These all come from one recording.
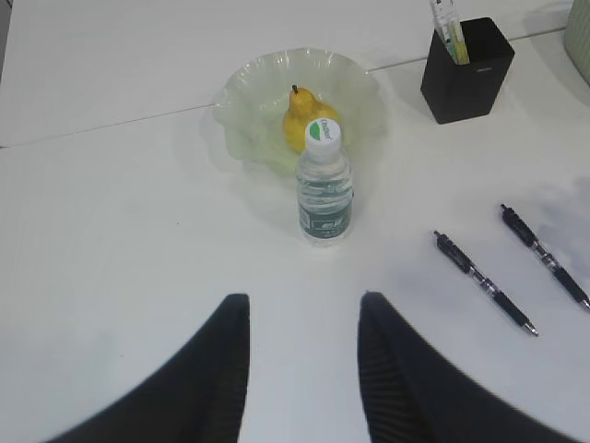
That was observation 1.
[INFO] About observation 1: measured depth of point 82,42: 75.9 centimeters
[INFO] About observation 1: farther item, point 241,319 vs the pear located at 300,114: The pear located at 300,114
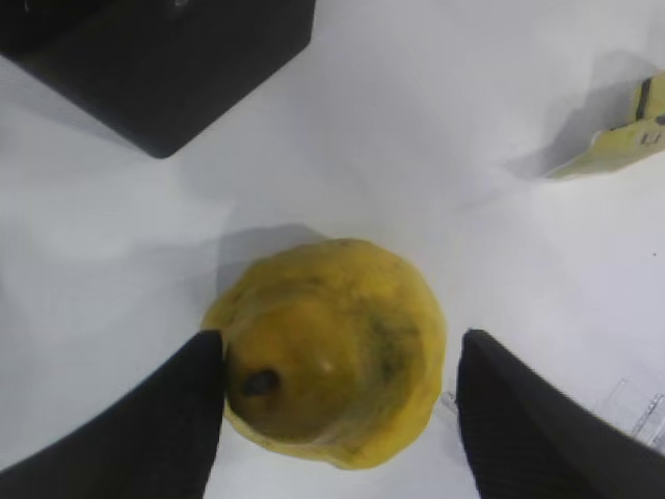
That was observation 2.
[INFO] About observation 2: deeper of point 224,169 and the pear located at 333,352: Point 224,169
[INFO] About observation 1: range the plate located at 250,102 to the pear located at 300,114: 10.8 centimeters
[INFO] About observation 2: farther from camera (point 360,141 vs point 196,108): Point 360,141
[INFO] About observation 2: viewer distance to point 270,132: 18.6 centimeters
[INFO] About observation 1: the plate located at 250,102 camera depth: 62.9 centimeters
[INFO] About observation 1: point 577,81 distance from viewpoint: 64.3 centimeters
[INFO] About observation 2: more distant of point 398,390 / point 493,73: Point 493,73
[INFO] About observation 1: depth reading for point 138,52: 73.9 centimeters
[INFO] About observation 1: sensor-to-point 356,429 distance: 42.7 centimeters
